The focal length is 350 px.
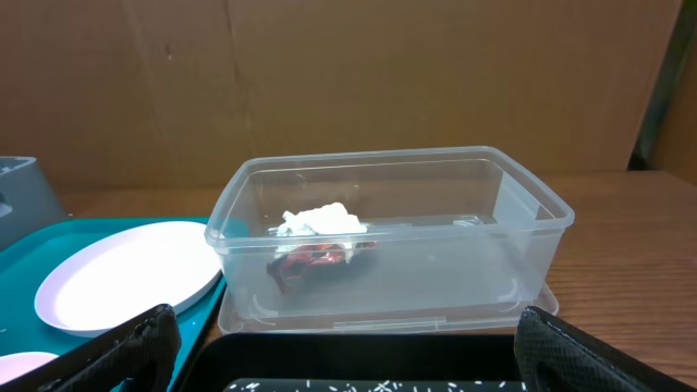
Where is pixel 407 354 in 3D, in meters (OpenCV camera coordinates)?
(0.047, 0.119, 0.262)

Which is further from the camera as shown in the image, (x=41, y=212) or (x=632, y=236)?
(x=41, y=212)

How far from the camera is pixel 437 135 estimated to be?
595 millimetres

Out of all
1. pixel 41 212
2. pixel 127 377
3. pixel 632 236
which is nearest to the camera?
pixel 127 377

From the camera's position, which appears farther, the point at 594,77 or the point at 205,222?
the point at 594,77

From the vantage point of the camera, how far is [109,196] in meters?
0.615

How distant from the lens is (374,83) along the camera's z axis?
0.557 meters

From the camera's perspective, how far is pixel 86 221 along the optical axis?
49.3cm

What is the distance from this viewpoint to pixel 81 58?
540 millimetres

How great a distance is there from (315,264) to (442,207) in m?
0.239

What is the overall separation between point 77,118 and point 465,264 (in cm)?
64.6

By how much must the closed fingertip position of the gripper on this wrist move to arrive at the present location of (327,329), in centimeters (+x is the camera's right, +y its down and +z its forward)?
(-1.6, 8.7, 22.3)

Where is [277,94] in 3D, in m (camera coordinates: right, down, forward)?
(-0.109, -0.160, 0.565)

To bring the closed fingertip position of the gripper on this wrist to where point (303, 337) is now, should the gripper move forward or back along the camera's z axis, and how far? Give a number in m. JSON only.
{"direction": "forward", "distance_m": 0.169}

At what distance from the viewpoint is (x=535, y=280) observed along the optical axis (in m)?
0.320

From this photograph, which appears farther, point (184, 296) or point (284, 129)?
point (284, 129)

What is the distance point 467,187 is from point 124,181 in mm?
588

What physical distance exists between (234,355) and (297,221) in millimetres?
182

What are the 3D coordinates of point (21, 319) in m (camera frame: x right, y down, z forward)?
(-0.323, 0.125, 0.350)

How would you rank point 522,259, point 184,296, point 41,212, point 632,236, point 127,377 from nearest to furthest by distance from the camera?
1. point 127,377
2. point 522,259
3. point 184,296
4. point 632,236
5. point 41,212

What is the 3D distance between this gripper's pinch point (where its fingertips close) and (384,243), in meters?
0.193

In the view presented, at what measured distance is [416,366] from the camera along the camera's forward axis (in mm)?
266

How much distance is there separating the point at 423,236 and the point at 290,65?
38.3cm

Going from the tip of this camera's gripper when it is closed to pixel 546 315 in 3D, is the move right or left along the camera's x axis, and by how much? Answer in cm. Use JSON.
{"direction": "right", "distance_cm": 4.8}

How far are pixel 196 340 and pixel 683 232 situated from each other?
0.575 meters

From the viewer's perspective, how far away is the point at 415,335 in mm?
257

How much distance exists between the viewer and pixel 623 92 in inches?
22.08
